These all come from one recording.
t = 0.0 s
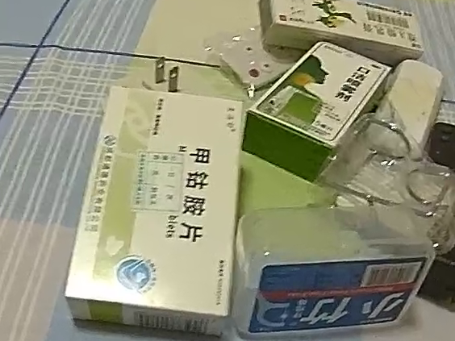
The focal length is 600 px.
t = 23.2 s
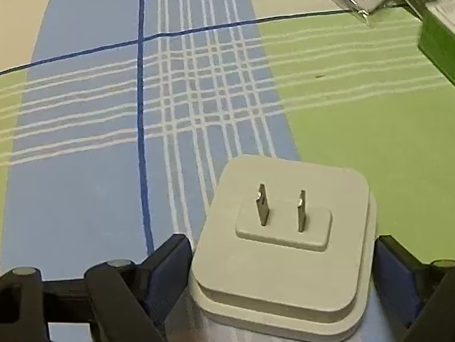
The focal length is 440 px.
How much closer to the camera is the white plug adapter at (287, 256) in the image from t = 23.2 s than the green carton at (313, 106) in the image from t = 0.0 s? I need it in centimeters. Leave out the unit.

21.1

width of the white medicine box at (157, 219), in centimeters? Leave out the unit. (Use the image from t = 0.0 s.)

6.9

